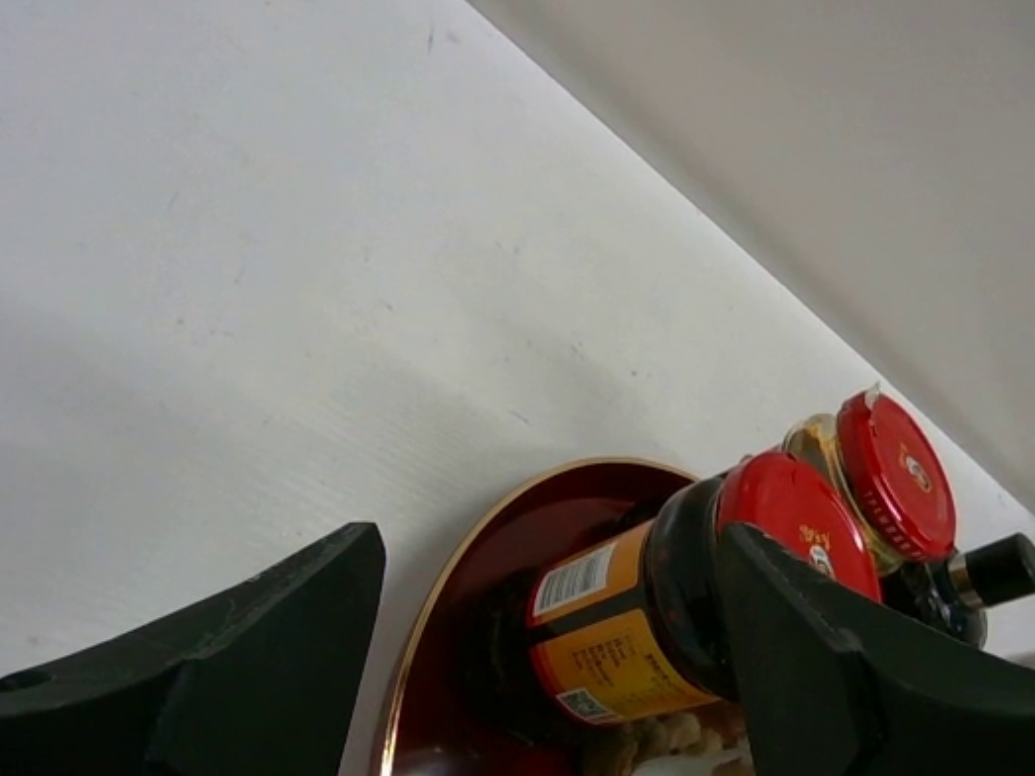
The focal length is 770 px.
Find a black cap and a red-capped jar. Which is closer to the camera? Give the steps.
Black cap: at (1006, 571), depth ≈ 30.5 cm
Red-capped jar: at (869, 452), depth ≈ 26.1 cm
Comparison: 26.1 < 30.5
Answer: red-capped jar
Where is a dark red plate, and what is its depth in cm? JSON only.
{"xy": [448, 775], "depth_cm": 25.4}
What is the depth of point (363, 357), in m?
0.309
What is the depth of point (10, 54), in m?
0.259
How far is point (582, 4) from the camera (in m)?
0.502
